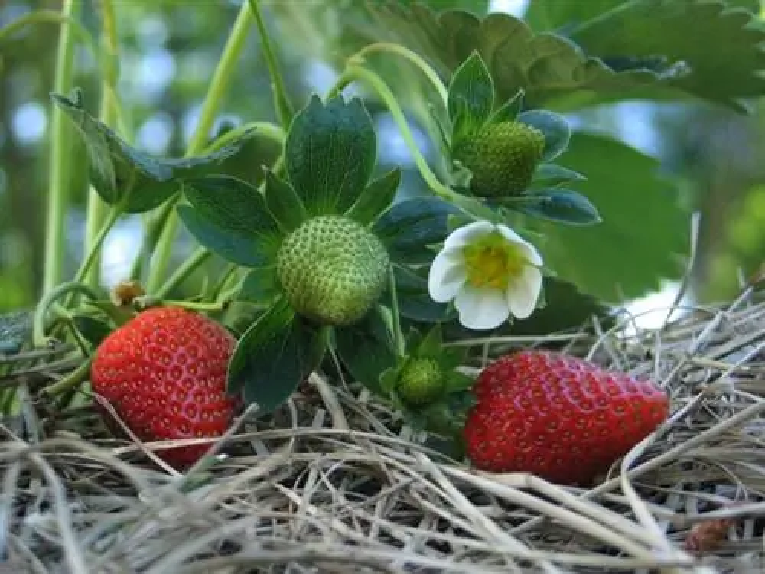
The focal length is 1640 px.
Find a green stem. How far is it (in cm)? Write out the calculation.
Pixel: (401, 126)
Edge pixels: (358, 66), (450, 199)
Size in the image = √((450 - 358)² + (199 - 66)²) = 162 px
Actual size ≈ 3.5 cm
Distance from the camera = focal length × actual size / size in the image = 1640 × 3.5 / 162 = 35.4 cm
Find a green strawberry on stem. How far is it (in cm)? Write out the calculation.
Pixel: (501, 158)
Edge pixels: (472, 173), (543, 136)
Size in the image = √((543 - 472)² + (173 - 136)²) = 80 px
Actual size ≈ 1.6 cm
Distance from the camera = focal length × actual size / size in the image = 1640 × 1.6 / 80 = 32.8 cm
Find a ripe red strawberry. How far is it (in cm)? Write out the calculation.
Pixel: (557, 417)
Edge pixels: (465, 421), (667, 412)
Size in the image = √((667 - 465)² + (421 - 412)²) = 202 px
Actual size ≈ 3.9 cm
Distance from the camera = focal length × actual size / size in the image = 1640 × 3.9 / 202 = 31.7 cm
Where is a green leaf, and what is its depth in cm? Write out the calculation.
Pixel: (502, 51)
Edge pixels: (371, 17), (677, 72)
Size in the image = √((677 - 371)² + (72 - 17)²) = 311 px
Actual size ≈ 7.2 cm
Distance from the camera = focal length × actual size / size in the image = 1640 × 7.2 / 311 = 38.0 cm
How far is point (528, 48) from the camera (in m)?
0.370
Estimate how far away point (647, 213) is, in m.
0.479
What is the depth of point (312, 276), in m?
0.311
